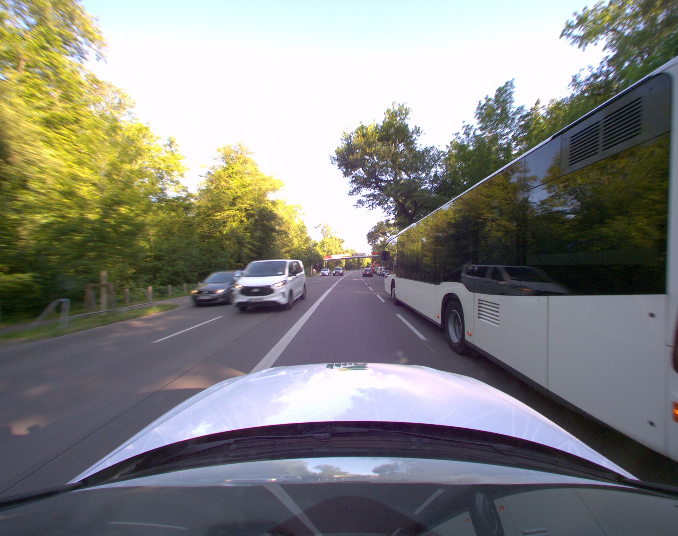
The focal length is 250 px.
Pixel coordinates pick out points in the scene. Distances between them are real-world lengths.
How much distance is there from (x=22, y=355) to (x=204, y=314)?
4395mm

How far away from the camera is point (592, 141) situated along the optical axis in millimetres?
2023

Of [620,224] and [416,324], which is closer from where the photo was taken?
[620,224]

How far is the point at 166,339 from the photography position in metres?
5.83

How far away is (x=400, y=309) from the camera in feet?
30.7

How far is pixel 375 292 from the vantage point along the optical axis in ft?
51.1

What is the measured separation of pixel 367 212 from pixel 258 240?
14.0 metres

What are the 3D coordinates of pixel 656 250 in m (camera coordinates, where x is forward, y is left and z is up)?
(1.54, -1.90, 0.10)

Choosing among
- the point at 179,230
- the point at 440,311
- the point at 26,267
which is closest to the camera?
the point at 440,311

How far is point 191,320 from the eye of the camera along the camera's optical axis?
26.2 feet

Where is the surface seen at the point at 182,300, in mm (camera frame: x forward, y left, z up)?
(14377, 9147, -1899)

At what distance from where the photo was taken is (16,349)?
5.38 m

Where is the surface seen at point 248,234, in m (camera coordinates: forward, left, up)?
(29.18, 10.96, 3.65)

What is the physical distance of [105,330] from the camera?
6905mm

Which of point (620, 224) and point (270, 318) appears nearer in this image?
point (620, 224)

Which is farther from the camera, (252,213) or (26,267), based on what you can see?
(252,213)

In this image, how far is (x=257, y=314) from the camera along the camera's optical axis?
8544 millimetres

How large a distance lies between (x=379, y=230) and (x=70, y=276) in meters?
64.8

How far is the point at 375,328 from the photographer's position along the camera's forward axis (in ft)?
21.3

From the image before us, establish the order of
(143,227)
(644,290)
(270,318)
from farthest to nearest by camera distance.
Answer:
(143,227)
(270,318)
(644,290)

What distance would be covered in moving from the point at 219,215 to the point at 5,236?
1928 centimetres

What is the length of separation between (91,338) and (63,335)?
3.86 feet

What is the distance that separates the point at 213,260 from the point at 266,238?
32.4 feet
